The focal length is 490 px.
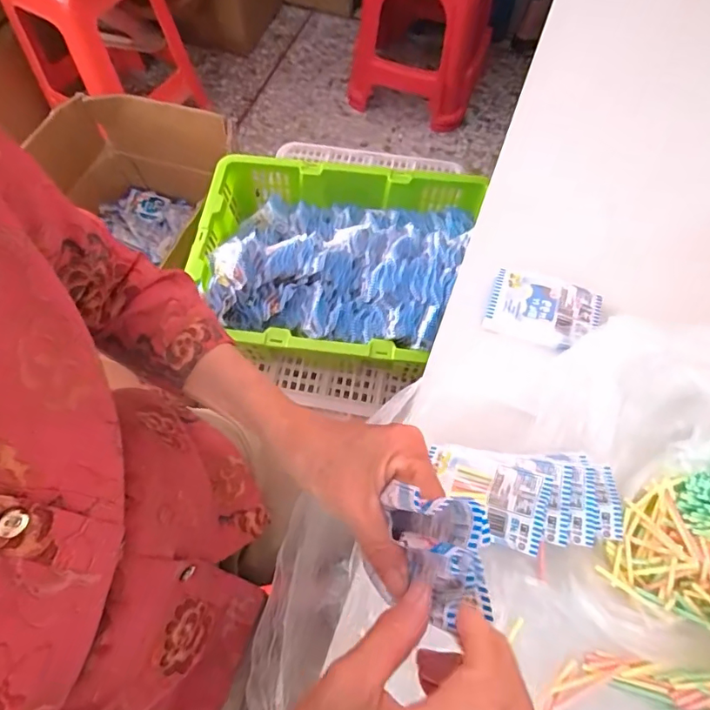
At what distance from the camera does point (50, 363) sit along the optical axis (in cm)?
25.6

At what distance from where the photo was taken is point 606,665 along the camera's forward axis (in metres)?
0.39

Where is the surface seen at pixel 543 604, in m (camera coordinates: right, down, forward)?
(0.149, 0.198, 0.404)

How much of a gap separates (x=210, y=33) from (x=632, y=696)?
6.289 ft

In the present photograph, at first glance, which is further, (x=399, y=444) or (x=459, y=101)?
(x=459, y=101)

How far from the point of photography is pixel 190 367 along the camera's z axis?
1.140 feet

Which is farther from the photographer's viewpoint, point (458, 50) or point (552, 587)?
point (458, 50)

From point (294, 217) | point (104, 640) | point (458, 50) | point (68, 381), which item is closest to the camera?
point (68, 381)

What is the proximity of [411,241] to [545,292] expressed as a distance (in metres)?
0.33

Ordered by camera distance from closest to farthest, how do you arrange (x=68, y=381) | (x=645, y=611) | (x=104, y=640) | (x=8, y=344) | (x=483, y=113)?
(x=8, y=344), (x=68, y=381), (x=104, y=640), (x=645, y=611), (x=483, y=113)

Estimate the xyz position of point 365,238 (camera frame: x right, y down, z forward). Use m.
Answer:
(0.015, -0.193, 0.820)

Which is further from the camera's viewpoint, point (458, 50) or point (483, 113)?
point (483, 113)

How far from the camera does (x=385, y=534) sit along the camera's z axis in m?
0.28

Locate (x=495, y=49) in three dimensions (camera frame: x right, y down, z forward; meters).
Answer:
(0.446, -0.980, 1.604)

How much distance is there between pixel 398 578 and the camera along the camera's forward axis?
0.896 ft

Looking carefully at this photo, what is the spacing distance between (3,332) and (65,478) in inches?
3.32

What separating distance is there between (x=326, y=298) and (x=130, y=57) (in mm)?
1321

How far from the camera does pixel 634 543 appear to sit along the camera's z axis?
1.376 feet

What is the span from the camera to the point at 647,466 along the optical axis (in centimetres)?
43.6

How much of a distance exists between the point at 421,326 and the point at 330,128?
1.05 meters

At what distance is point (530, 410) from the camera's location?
18.73 inches

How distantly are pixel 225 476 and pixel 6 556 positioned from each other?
0.29 m

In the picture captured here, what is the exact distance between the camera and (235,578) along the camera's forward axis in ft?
1.50
